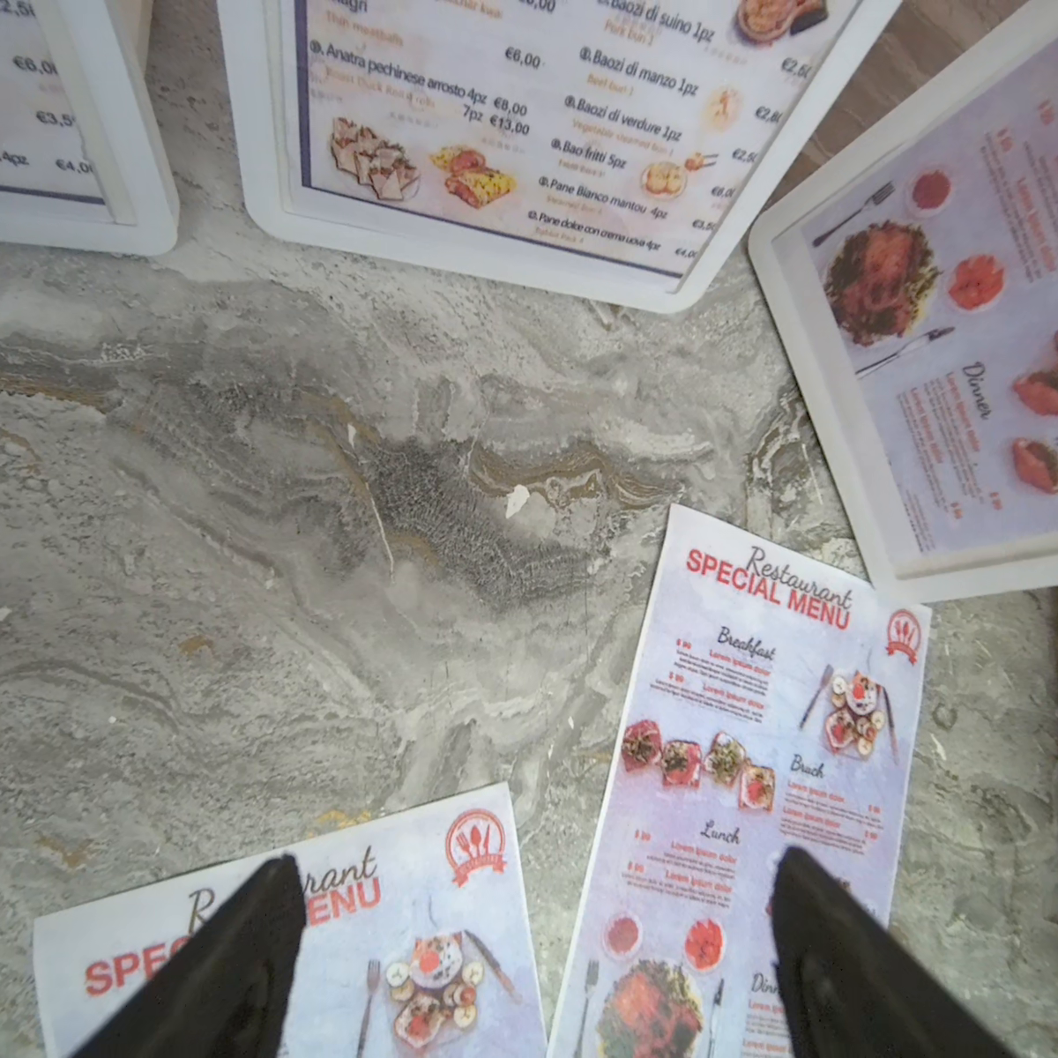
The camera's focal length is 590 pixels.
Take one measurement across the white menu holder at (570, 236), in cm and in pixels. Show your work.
Real span: about 16.8 cm
Edge pixels: (240, 156), (795, 156)
Apparent span = 795 - 240 = 555 px
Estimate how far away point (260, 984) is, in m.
0.080
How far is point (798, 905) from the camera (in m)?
0.084
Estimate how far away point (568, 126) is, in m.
0.174
